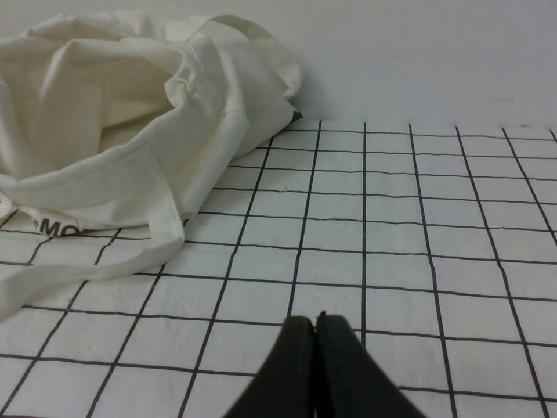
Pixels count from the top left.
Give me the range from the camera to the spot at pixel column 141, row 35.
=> Close to 46.0 cm.
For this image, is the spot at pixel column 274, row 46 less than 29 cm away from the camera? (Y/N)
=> N.
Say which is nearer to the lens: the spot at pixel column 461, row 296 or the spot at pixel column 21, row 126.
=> The closer one is the spot at pixel column 461, row 296.
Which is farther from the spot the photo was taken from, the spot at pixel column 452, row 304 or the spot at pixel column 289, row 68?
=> That's the spot at pixel column 289, row 68.
